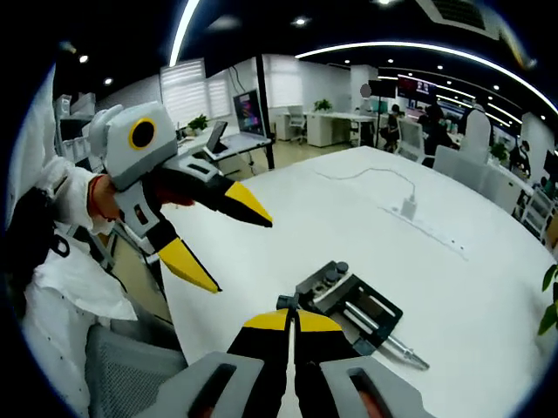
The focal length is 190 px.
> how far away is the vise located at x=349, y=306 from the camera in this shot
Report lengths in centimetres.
23.1
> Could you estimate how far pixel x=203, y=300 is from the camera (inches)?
11.3
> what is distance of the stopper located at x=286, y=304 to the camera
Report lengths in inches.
4.8
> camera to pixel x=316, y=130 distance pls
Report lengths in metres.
3.575
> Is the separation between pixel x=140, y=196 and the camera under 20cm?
Yes
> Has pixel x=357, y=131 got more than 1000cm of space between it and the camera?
No
